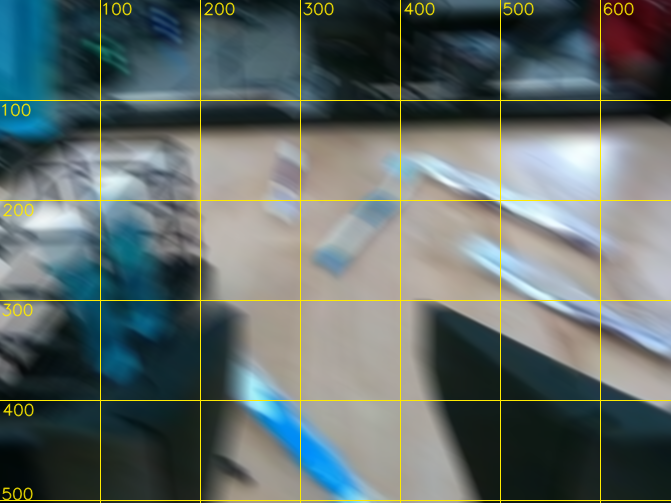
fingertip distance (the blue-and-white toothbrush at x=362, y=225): 11.0 in
